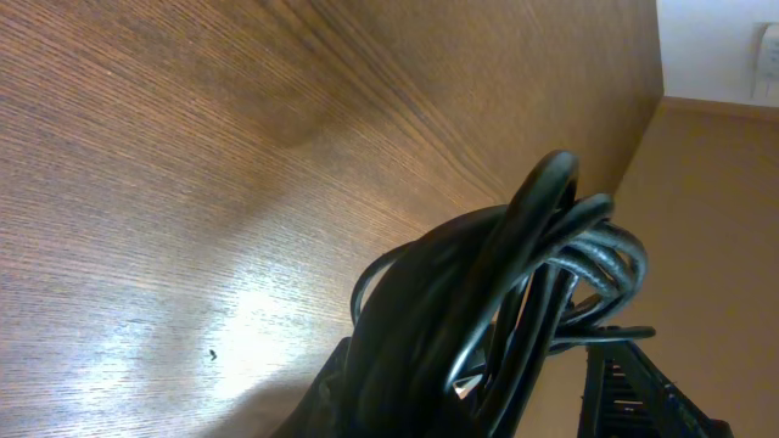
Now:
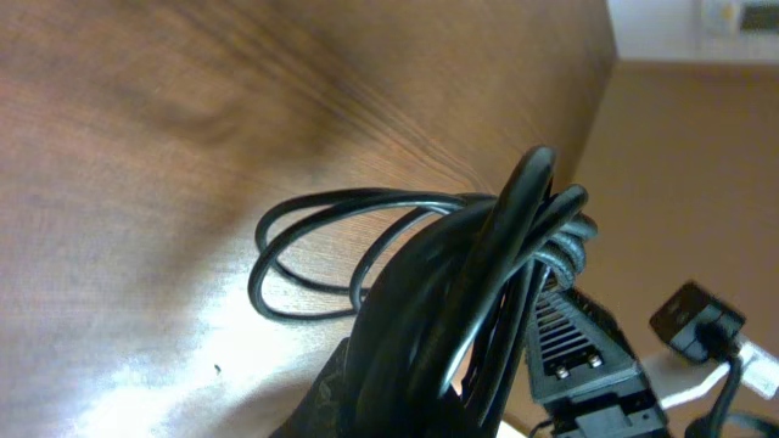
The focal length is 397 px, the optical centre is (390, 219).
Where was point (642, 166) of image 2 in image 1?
[680, 208]
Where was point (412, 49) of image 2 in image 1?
[458, 48]
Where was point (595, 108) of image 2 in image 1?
[635, 144]
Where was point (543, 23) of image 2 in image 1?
[593, 46]
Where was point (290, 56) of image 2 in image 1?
[333, 33]
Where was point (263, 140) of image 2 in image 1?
[294, 117]
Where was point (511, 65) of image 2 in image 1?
[556, 83]
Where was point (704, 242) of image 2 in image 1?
[743, 296]
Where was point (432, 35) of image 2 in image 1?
[480, 38]
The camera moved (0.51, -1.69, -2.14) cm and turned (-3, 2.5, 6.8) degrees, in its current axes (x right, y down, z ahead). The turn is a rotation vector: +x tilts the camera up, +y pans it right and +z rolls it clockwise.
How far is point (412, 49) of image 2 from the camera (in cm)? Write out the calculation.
Match in image 1: (458, 48)
Lens distortion: small
Corrected for the turn = (458, 48) rotated by (3, -2.5, -6.8) degrees = (419, 18)
Shift in y = 18 - 49 = -31 px
Pixels from centre = 18 - 219 = -201 px
Depth = (focal length * move down - pixels from centre * move ahead) / shift = (397 * (-1.69) - (-201) * (-2.14)) / (-31) = (-670.93 - 430.14) / (-31) = -1101.07 / (-31) = 35.5 cm
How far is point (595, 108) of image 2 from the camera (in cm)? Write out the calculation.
Match in image 1: (635, 144)
Lens distortion: small
Corrected for the turn = (635, 144) rotated by (3, -2.5, -6.8) degrees = (603, 97)
Shift in y = 97 - 108 = -11 px
Pixels from centre = 97 - 219 = -122 px
Depth = (focal length * move down - pixels from centre * move ahead) / shift = (397 * (-1.69) - (-122) * (-2.14)) / (-11) = (-670.93 - 261.08) / (-11) = -932.01 / (-11) = 84.7 cm
